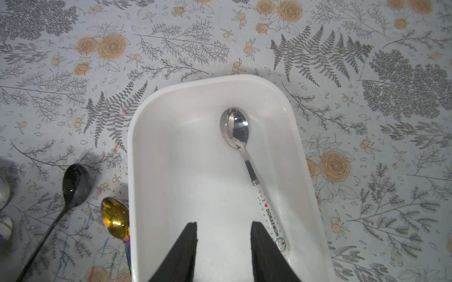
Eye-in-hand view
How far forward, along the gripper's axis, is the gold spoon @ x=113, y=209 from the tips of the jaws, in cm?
6.5 cm
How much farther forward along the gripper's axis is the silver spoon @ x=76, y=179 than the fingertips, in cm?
8.4 cm
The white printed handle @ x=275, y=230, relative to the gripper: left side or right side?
right
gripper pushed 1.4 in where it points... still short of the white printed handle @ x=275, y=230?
yes
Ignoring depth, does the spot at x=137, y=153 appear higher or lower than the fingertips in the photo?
higher
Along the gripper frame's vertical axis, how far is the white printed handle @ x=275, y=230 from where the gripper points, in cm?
8.0 cm down
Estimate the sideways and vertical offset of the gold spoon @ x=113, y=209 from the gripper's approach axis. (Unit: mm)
127 mm to the left, 59 mm down
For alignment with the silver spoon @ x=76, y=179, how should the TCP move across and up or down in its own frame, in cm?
17.6 cm to the left, 3.4 cm down
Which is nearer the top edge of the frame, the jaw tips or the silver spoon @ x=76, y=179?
the silver spoon @ x=76, y=179
